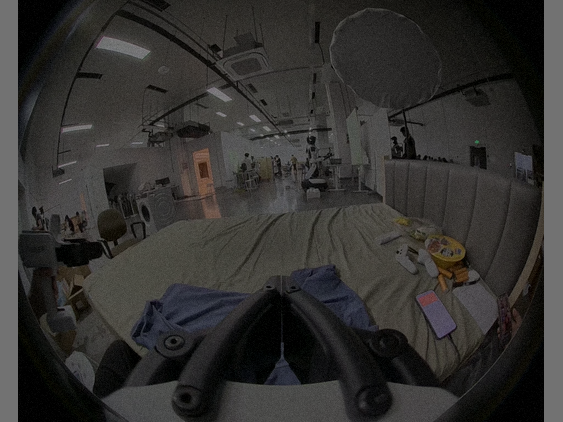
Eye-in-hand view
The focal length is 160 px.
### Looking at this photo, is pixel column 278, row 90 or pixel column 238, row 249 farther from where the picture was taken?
Pixel column 278, row 90 lies farther out.

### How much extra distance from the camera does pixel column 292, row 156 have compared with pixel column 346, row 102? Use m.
About 2.29 meters.

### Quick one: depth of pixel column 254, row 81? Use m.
I'd say 5.50 meters.

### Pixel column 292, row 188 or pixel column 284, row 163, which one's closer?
Should be pixel column 292, row 188.

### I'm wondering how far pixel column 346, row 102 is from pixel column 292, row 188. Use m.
Looks like 4.12 meters.

